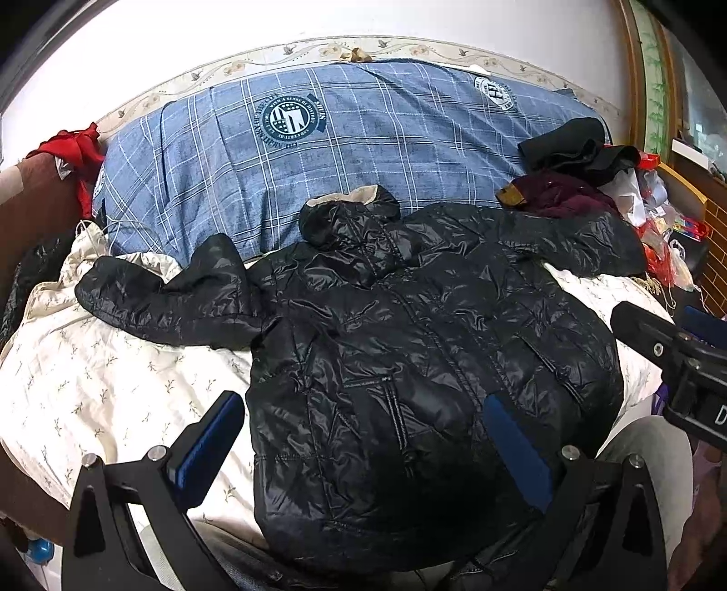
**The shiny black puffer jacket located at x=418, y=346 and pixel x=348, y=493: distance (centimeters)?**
17.3 cm

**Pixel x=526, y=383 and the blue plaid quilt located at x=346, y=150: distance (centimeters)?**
55.1 cm

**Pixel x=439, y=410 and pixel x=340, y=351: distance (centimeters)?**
12.5 cm

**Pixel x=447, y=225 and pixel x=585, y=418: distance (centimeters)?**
39.2 cm

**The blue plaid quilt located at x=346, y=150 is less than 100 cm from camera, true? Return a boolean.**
true

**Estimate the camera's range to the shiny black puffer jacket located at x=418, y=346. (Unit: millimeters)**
305 mm

